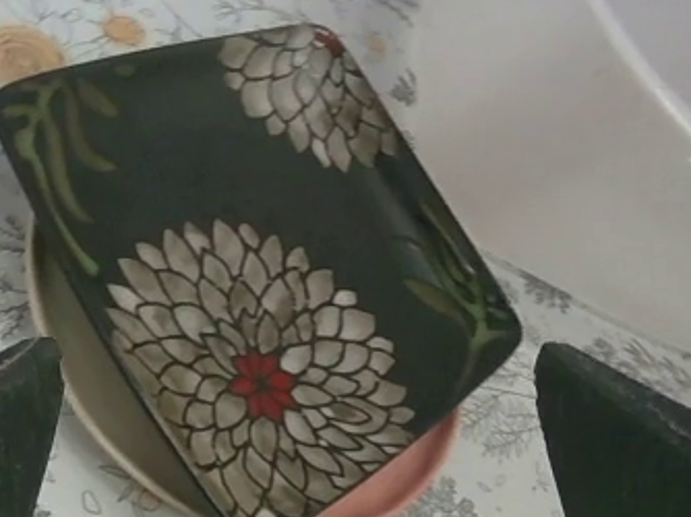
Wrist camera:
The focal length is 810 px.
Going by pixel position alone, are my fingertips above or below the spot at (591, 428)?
above

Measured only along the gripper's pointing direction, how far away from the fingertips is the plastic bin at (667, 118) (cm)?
16.6

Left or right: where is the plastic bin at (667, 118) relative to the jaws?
right

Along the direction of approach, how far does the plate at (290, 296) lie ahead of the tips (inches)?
5.0

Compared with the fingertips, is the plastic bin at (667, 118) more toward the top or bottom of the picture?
top

